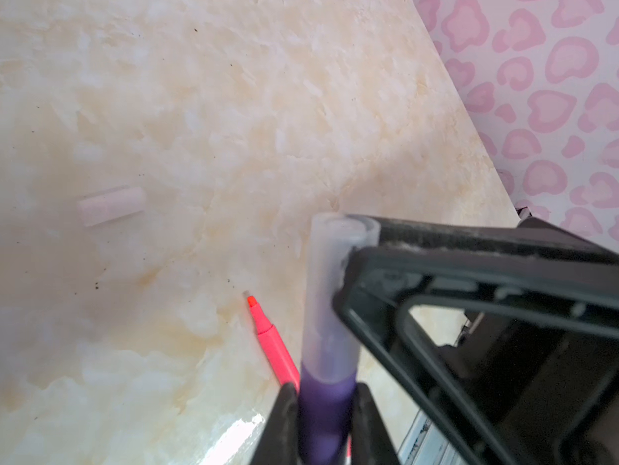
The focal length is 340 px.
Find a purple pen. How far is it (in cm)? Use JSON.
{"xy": [329, 368], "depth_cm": 7.9}
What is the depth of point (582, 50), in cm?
54.3
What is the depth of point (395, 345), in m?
0.074
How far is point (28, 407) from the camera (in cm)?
16.8
